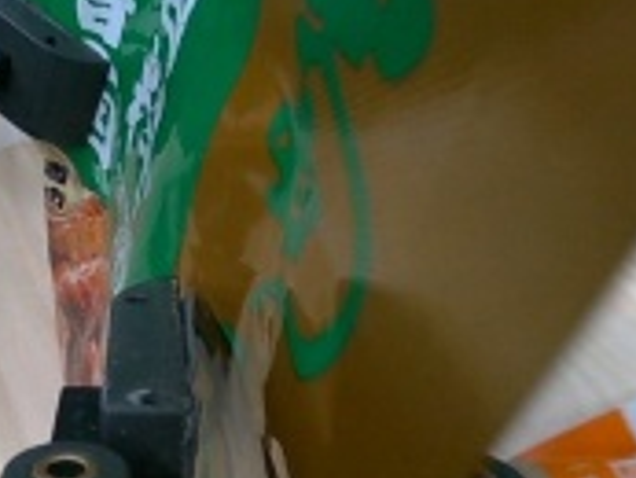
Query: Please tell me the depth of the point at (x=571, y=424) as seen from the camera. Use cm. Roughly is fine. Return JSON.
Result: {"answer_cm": 24}
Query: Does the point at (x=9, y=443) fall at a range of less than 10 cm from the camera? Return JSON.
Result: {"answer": false}
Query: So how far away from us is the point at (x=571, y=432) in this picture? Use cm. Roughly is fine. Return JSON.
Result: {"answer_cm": 23}
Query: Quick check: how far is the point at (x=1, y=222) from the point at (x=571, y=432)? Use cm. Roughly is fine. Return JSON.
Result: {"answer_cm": 21}
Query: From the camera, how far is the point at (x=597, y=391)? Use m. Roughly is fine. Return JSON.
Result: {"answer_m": 0.25}
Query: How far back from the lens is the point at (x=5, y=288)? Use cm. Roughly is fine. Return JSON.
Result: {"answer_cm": 28}
